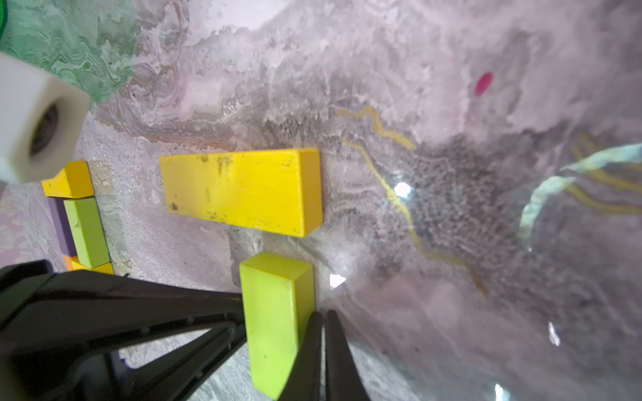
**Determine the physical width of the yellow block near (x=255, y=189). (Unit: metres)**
0.028

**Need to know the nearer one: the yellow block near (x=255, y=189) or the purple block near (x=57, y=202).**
yellow block

